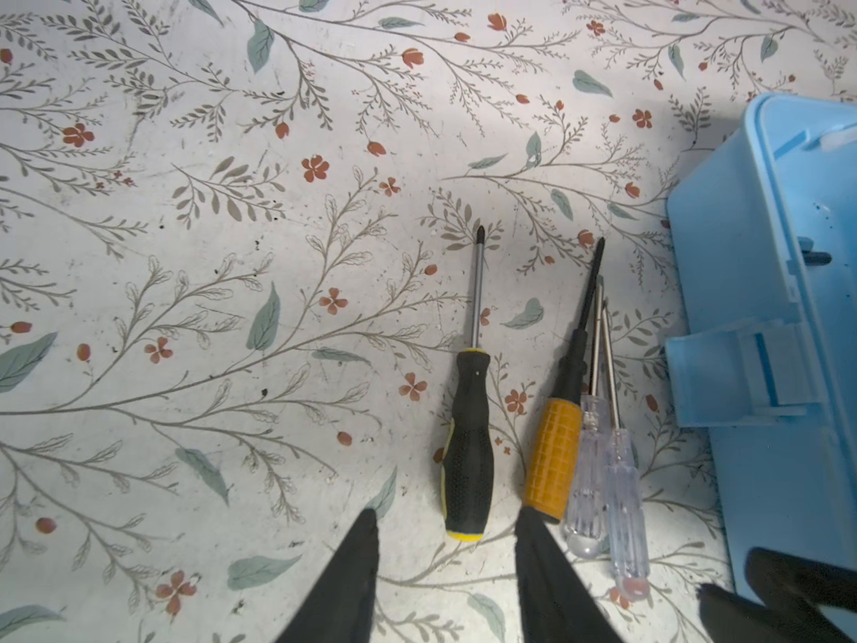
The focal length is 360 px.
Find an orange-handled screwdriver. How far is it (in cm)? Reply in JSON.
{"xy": [554, 457], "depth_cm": 17.7}
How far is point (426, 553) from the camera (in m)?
0.177
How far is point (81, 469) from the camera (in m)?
0.165
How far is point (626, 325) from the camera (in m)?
0.224
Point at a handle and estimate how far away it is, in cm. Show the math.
Position in the image: (468, 461)
Edge pixels: (446, 443), (491, 446)
Size in pixels = sqrt((491 - 446)^2 + (446 - 443)^2) = 45 px
True size: about 2.1 cm
Depth = focal length * true size / size in pixels = 360 * 2.1 / 45 = 16.8 cm
